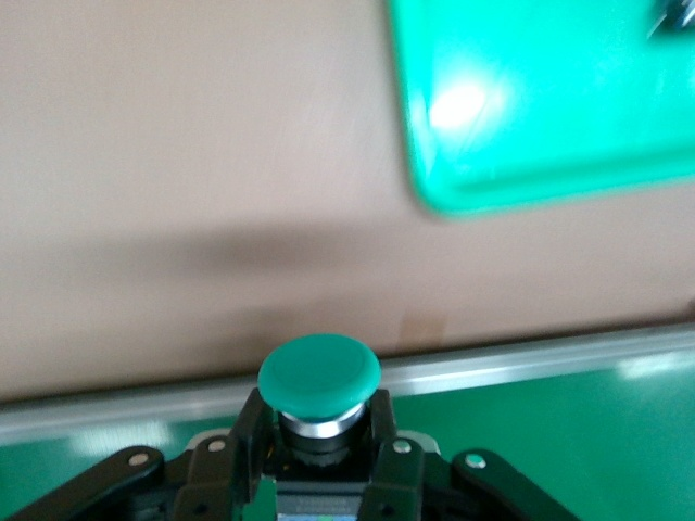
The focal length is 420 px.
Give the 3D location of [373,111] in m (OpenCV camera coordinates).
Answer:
(0.014, -0.091, 0.252)

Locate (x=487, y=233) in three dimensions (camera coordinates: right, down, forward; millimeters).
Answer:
(88, -18, 269)

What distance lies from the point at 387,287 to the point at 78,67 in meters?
0.22

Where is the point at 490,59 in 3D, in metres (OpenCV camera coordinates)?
(0.084, -0.122, 0.251)

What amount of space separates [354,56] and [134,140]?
0.460 ft

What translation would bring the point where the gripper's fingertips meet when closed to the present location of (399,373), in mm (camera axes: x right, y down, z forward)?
(39, 4, 77)

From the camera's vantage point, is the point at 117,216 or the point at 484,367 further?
the point at 117,216

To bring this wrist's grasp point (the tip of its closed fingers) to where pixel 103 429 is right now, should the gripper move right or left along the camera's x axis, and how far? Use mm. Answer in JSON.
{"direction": "left", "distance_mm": 120}

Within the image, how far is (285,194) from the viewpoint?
259 millimetres

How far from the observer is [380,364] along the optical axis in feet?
0.88

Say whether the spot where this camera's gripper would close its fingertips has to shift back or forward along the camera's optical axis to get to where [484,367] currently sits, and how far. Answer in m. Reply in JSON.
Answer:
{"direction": "forward", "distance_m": 0.070}

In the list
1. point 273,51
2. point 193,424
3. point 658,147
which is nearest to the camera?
point 193,424

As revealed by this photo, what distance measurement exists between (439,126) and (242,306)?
0.17 metres

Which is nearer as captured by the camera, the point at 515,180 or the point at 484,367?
the point at 484,367

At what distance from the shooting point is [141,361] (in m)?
0.27

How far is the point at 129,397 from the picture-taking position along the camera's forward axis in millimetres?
242

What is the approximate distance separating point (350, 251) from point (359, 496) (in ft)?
0.53

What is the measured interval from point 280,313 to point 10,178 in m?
0.18

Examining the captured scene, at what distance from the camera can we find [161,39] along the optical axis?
0.24 metres

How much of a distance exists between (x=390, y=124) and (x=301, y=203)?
0.07m

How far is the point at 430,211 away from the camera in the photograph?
0.27 metres

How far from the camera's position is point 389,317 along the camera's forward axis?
0.908ft

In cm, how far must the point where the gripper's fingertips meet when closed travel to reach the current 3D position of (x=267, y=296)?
12.1

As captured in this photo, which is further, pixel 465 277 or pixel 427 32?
pixel 465 277

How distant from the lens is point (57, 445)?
22.3 cm

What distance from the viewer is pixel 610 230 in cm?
27.3

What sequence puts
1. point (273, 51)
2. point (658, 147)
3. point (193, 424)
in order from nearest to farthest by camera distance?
point (193, 424) < point (273, 51) < point (658, 147)
